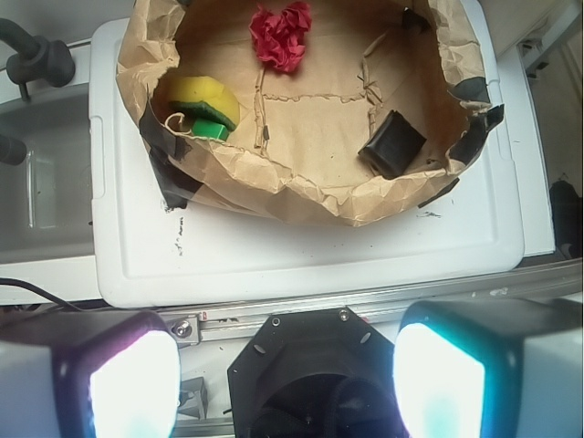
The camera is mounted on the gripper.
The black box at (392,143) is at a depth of 10.5 inches.
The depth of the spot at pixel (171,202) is 11.1 inches.
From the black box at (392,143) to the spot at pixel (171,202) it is 8.3 inches.
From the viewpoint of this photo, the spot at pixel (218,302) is 11.2 inches away.
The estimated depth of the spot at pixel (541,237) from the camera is 11.1 inches.
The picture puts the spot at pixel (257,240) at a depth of 11.2 inches.
